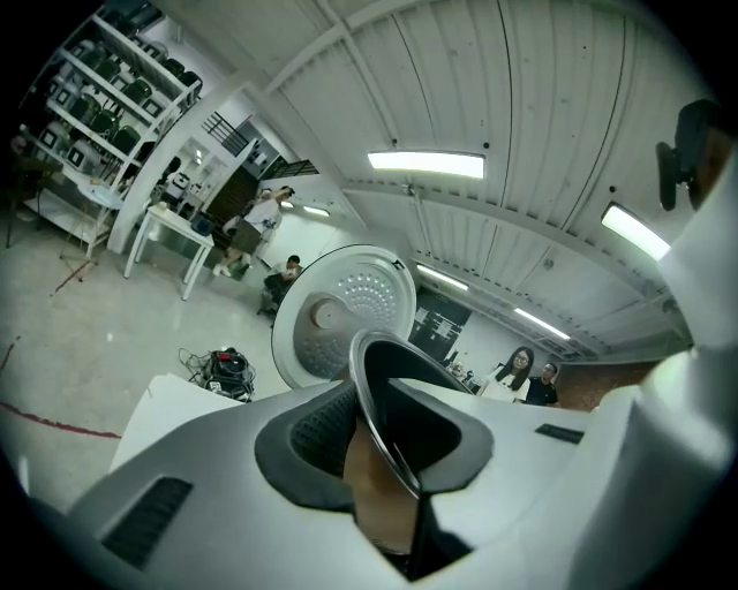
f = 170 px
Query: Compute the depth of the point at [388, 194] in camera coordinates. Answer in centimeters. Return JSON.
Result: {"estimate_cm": 238.0}
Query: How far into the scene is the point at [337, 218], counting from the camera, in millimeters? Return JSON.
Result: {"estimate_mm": 4311}
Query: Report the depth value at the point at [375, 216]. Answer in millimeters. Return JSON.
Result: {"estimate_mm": 3580}
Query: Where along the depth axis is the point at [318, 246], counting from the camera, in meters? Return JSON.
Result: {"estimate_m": 4.226}
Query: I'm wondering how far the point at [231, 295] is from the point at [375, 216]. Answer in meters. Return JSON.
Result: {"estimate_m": 3.146}
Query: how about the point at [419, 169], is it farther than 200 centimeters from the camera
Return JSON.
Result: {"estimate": false}
